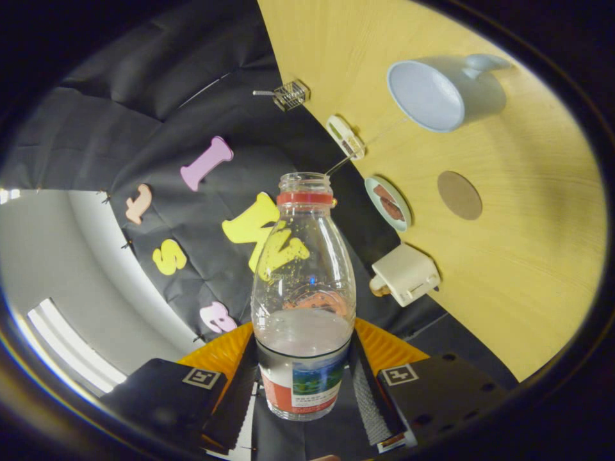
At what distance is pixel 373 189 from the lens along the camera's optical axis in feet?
1.93

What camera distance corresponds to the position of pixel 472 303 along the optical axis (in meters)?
0.41

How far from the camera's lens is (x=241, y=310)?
994mm

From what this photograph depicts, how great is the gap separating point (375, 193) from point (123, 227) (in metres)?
1.47

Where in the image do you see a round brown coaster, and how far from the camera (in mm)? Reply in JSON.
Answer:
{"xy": [459, 195], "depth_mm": 255}

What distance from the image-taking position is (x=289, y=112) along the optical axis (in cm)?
74.5

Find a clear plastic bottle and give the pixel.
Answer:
(304, 301)

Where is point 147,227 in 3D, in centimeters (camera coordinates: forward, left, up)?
(97.0, 93.1, 3.1)

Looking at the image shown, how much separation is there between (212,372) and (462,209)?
37.2cm

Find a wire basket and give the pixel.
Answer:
[290,95]

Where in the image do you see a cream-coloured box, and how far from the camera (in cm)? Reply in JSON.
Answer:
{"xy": [405, 274], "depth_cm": 52.8}

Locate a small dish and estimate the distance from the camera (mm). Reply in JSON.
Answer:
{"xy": [388, 203], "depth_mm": 552}

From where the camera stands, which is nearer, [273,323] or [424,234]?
[273,323]

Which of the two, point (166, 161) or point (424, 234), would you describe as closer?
point (424, 234)

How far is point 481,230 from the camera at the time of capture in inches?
9.61

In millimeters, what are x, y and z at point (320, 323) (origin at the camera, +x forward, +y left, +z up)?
(94, -7, -52)

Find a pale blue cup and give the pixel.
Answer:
(439, 93)

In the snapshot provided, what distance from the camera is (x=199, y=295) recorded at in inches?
39.93

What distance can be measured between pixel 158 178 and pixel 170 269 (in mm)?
594

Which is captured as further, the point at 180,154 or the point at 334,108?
the point at 180,154

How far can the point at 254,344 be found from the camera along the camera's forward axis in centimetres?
10.7

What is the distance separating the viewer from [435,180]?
0.30 meters

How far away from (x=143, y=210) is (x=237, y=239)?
0.67 m
